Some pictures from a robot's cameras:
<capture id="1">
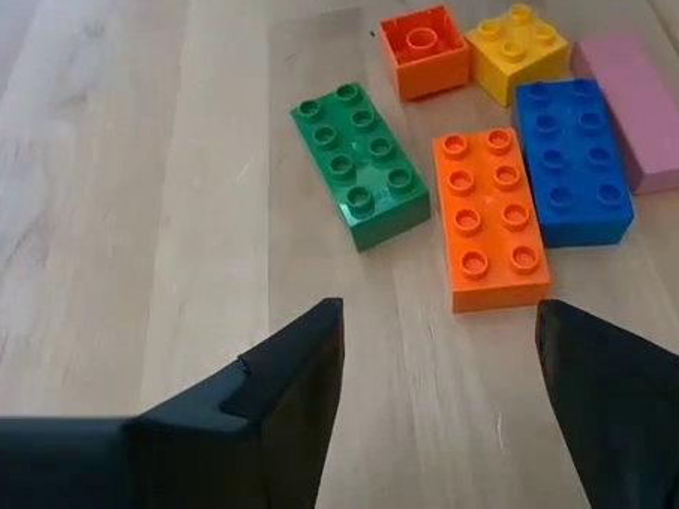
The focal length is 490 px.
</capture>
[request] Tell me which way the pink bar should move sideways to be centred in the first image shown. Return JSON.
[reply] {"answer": "left"}
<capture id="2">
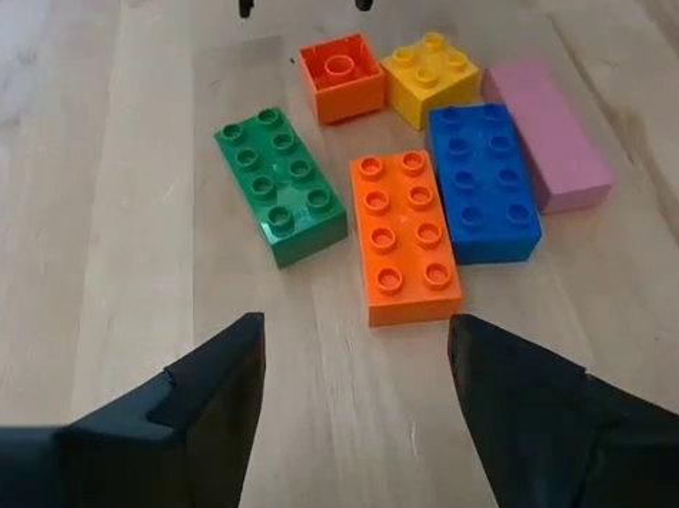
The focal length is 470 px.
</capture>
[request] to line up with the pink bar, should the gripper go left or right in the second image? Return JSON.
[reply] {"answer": "right"}
